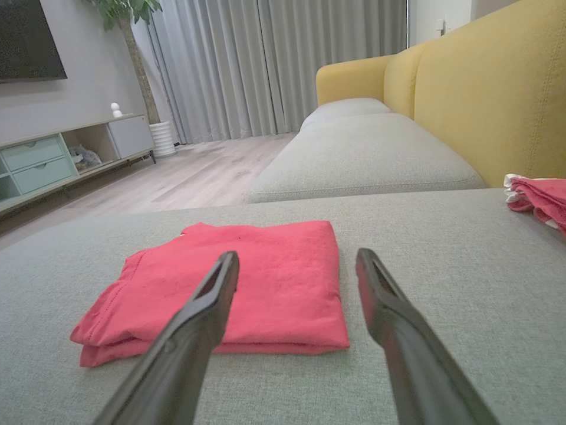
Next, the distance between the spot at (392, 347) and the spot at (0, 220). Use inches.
108.1 in

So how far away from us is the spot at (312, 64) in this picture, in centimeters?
340.3 cm

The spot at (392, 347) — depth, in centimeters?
7.2 cm

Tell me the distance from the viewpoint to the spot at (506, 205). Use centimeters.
36.4 cm

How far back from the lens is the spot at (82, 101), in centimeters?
266.1 cm

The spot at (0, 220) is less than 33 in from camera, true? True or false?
false

